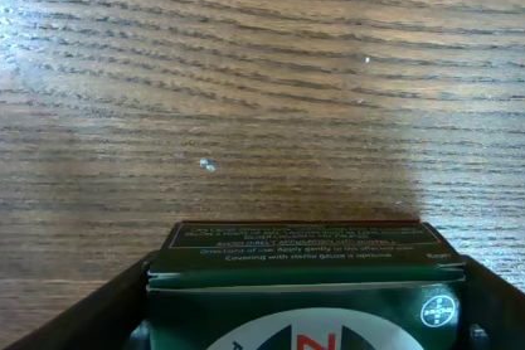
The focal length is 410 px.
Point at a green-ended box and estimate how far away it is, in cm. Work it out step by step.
Position in the image: (266, 286)
Endpoints: (150, 285), (461, 285)
Size in pixels = 461 - 150 = 311 px
Actual size ≈ 6.0 cm
Distance from the camera = focal length · actual size / size in pixels = 410 · 6.0 / 311 = 7.9 cm
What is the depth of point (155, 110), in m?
0.09
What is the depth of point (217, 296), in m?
0.07
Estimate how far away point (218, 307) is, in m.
0.07
